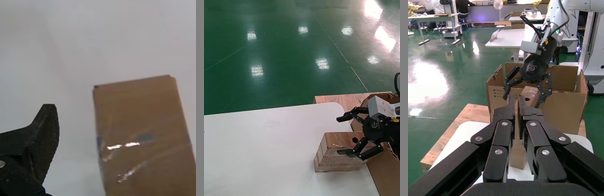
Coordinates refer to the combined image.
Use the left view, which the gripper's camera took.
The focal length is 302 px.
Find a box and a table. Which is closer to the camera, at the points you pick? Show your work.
Box: at (148, 150), depth ≈ 16.6 cm
Table: at (15, 19), depth ≈ 50.3 cm
Compare the depths: 16.6 < 50.3
Closer: box
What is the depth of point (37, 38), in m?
0.488
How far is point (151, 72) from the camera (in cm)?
46.4
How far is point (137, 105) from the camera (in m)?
0.176
